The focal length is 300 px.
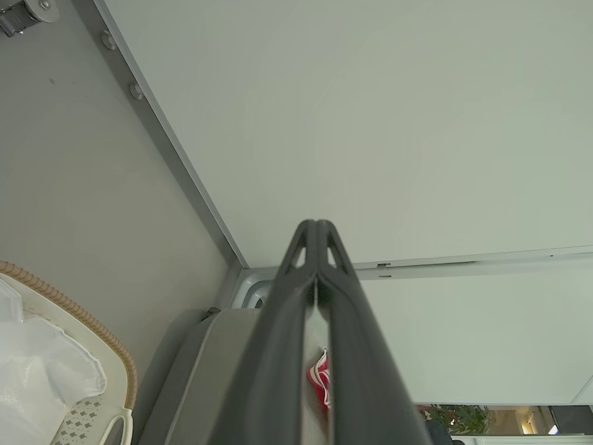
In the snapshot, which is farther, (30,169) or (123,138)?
(123,138)

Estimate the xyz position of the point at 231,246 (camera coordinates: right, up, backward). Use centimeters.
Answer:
(-18.2, -7.0, -86.1)

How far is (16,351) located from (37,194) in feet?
0.855

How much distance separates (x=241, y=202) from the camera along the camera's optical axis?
30.14 inches

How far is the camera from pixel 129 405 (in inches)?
16.81

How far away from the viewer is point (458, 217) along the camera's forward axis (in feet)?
2.318

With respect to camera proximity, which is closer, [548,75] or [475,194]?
[548,75]

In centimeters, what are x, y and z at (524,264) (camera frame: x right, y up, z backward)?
(60.4, -11.0, -75.2)

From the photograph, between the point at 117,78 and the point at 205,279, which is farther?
the point at 205,279

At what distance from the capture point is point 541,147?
57.5 centimetres

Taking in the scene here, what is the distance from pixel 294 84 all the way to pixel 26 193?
49.1 centimetres

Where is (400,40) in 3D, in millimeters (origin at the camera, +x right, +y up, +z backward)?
(181, 317, -519)

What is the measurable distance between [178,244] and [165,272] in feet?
0.301

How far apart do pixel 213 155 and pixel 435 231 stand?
570mm

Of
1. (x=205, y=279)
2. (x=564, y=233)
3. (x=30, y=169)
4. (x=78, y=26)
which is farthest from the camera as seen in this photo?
(x=205, y=279)

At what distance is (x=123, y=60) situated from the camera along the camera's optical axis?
603mm

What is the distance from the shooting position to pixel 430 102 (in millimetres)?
570

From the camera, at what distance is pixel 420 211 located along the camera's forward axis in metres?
0.715

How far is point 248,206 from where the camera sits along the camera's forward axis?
772 mm

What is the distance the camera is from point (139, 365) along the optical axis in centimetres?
61.4

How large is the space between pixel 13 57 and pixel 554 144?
982mm

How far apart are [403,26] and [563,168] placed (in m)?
0.442

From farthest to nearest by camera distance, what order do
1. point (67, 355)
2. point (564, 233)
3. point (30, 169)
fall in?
point (564, 233), point (30, 169), point (67, 355)
